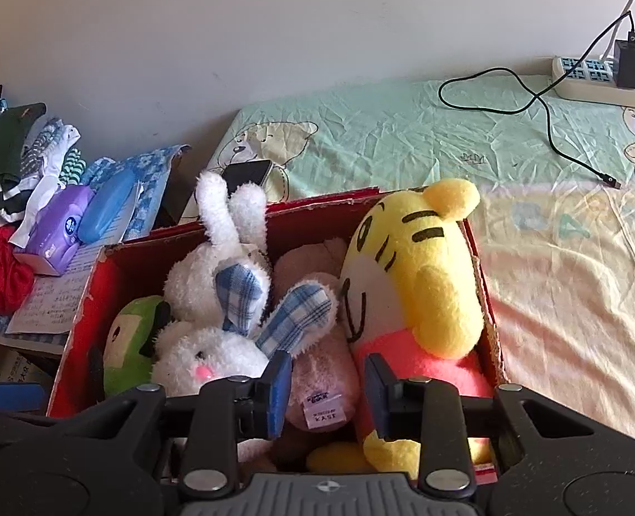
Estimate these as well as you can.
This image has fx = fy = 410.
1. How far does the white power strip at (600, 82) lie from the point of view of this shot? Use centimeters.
roughly 45.7 cm
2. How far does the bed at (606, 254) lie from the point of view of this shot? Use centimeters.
roughly 33.4 cm
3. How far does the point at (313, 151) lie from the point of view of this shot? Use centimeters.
roughly 55.4 cm
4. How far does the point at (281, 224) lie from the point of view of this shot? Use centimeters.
roughly 29.8 cm
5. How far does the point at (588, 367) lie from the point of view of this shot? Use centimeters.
roughly 27.7 cm
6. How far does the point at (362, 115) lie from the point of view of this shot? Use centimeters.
roughly 58.3 cm
